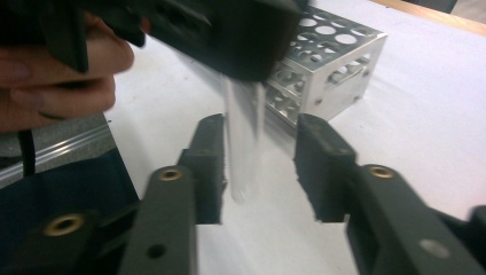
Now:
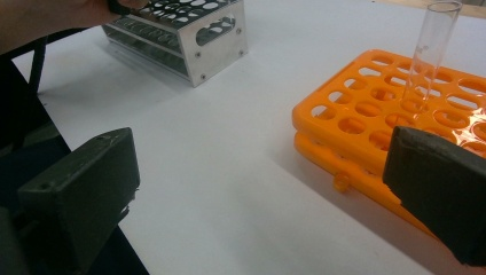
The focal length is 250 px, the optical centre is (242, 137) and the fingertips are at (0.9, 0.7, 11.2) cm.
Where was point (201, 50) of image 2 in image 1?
[323, 97]
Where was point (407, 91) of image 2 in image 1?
out of view
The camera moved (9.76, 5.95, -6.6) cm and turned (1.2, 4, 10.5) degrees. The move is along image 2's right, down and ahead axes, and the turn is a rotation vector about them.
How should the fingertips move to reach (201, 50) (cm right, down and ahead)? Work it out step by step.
Match in image 1: (323, 97)
Lens distortion: small
Without the rotation = (323, 97) rotated by (-1.2, -4, -10.5) degrees = (296, 91)
Disparity in x = 296 - 201 = 95 px
Pixels from centre = 296 - 242 = 54 px
Depth = (focal length * move right - pixels from centre * move ahead) / disparity = (250 * 9.76 - 54 * (-6.6)) / 95 = (2440 - (-356.4)) / 95 = 2796.4 / 95 = 29.4 cm
Right of the camera = (x - centre x) * depth / focal length = (201 - 242) * 29.4 / 250 = -4.8 cm
Down from the camera = (y - centre y) * depth / focal length = (50 - 137) * 29.4 / 250 = -10.2 cm
Offset = (right, down, depth) - fingertips = (-4.8, -10.2, 29.4) - (0.9, 0.7, 11.2) = (-5.7, -10.9, 18.2) cm
Would the fingertips close on that exact spot? no
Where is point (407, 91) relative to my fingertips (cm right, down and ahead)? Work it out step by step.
Match in image 1: out of view, so can't triangulate
Depth by eye ~ 17.2 cm
Right of the camera ~ 11.5 cm
Down from the camera ~ -3.2 cm
Offset = (right, down, depth) - fingertips = (11.5, -3.2, 17.2) - (0.9, 0.7, 11.2) = (10.6, -3.9, 6.0) cm
Would the fingertips close on that exact spot? no
